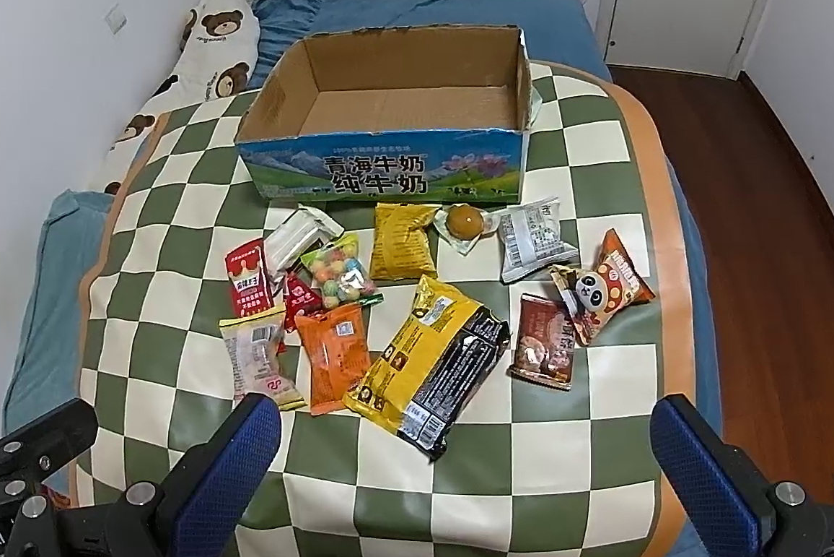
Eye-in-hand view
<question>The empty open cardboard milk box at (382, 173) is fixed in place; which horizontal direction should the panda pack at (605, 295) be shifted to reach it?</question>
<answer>Left.</answer>
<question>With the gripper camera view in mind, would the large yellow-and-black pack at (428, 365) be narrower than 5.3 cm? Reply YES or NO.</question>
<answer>NO.</answer>
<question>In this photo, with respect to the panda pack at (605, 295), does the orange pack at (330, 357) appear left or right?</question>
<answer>Left.</answer>
